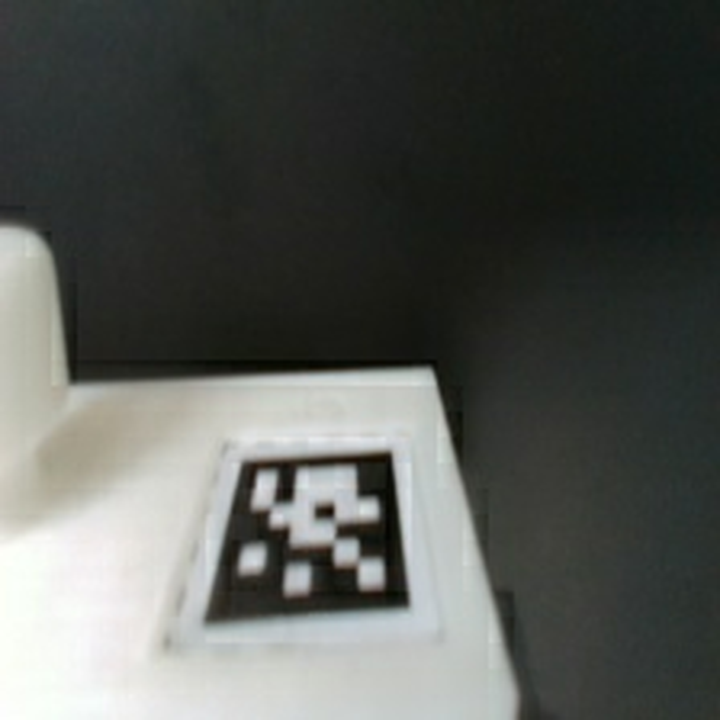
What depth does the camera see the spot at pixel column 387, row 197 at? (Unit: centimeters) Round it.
9

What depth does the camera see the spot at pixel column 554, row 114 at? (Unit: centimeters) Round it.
9

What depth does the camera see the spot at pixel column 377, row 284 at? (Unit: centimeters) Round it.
9

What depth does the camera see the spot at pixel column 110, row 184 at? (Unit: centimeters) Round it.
9

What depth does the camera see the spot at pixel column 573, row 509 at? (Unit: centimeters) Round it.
10

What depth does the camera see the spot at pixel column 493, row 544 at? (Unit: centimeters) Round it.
10

